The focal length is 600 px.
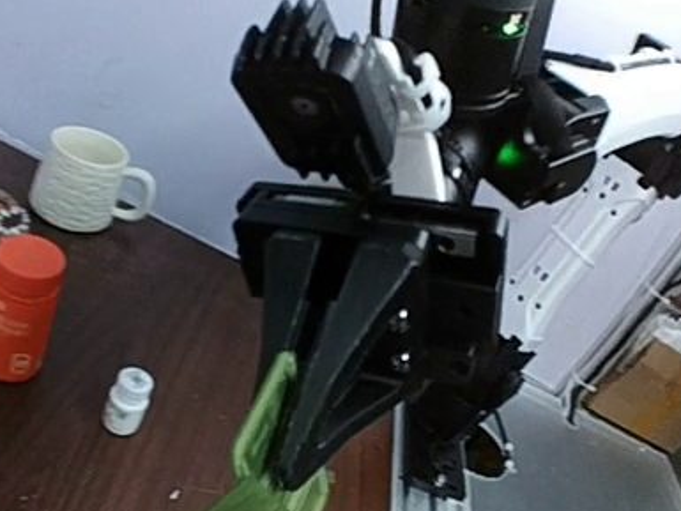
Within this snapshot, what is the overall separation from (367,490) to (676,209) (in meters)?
0.546

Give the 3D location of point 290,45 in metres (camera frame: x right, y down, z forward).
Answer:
(-0.012, -0.052, 0.142)

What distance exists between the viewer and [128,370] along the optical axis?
0.414m

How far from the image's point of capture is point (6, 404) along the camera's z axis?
38.5 centimetres

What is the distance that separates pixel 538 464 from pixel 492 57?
1.899 ft

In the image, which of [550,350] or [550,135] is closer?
[550,135]

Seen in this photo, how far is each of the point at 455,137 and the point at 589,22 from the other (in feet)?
1.649

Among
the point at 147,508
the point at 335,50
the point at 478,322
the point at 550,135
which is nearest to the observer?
the point at 335,50

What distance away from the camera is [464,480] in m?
0.564

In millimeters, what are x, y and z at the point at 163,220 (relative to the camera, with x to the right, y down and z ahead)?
(-238, -49, 781)

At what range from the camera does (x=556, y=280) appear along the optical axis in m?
0.525

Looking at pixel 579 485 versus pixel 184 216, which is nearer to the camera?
pixel 579 485

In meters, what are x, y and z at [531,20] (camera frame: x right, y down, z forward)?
(0.081, -0.099, 0.229)

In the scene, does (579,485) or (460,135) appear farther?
(579,485)

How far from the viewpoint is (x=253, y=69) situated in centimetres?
14.9

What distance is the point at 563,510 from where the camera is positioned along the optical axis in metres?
0.609

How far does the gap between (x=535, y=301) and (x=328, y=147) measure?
1.329 feet

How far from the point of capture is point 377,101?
160 millimetres

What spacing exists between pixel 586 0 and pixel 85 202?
609 millimetres

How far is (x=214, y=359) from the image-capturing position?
0.551 m

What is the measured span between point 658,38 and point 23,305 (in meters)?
0.722

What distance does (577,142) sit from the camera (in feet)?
0.960

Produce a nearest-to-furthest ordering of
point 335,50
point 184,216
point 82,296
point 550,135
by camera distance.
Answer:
1. point 335,50
2. point 550,135
3. point 82,296
4. point 184,216
